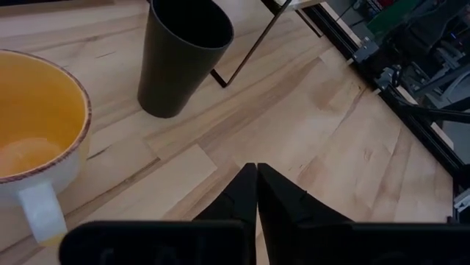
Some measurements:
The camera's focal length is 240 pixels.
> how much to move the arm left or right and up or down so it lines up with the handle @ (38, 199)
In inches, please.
Left by 4.8 in, down by 1.0 in
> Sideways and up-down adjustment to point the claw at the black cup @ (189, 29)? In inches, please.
Left by 2.4 in, up by 2.9 in
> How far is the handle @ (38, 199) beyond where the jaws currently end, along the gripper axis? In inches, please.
Approximately 0.6 in
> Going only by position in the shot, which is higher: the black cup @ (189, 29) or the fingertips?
The black cup @ (189, 29)
